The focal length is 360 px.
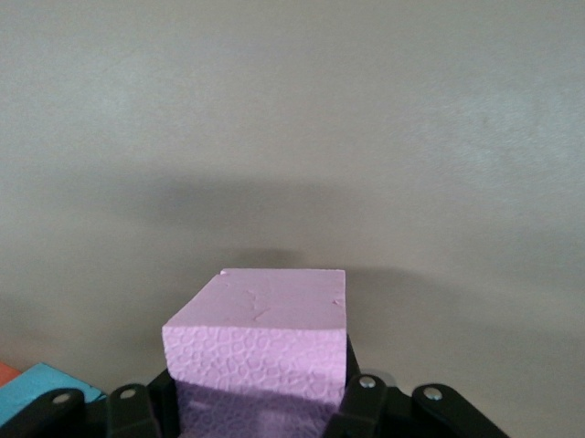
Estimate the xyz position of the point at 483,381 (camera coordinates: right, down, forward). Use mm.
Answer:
(119, 102, 222)

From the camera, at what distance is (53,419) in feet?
0.314

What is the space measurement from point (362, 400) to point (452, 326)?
0.464ft

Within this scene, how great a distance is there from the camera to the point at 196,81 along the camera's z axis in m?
0.228

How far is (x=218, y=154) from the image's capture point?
0.763ft

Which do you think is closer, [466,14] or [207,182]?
[466,14]

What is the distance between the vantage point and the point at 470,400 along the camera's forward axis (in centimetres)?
22.5

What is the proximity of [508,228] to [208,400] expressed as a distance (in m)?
0.186

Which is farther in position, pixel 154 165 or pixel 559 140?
pixel 154 165

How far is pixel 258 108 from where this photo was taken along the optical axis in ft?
0.732

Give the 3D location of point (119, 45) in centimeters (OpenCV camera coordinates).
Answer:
(-11.7, -11.7, 23.4)

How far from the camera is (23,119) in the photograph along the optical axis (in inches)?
10.10

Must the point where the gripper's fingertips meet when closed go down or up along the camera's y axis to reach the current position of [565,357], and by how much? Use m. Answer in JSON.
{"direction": "down", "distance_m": 0.022}

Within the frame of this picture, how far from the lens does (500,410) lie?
22.2 centimetres

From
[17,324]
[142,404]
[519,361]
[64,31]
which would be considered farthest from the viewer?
[17,324]

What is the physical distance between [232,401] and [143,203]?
172 millimetres

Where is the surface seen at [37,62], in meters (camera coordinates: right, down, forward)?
(-0.181, -0.112, 0.247)

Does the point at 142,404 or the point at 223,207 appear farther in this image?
the point at 223,207

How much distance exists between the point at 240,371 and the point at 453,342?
16.2cm

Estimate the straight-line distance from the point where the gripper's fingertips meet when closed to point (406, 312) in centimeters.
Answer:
10.2

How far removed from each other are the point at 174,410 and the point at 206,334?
0.079ft

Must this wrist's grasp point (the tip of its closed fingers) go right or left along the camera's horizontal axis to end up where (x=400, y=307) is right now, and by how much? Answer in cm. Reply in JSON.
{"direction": "right", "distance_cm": 7.8}

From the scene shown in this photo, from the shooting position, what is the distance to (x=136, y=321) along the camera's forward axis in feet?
0.862

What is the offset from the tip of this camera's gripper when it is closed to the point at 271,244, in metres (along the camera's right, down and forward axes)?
(-0.004, -0.044, 0.071)

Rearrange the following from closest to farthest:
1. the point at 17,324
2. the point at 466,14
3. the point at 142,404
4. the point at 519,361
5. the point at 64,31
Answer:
1. the point at 142,404
2. the point at 466,14
3. the point at 519,361
4. the point at 64,31
5. the point at 17,324

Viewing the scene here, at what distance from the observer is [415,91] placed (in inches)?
8.05

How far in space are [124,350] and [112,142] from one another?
0.156m
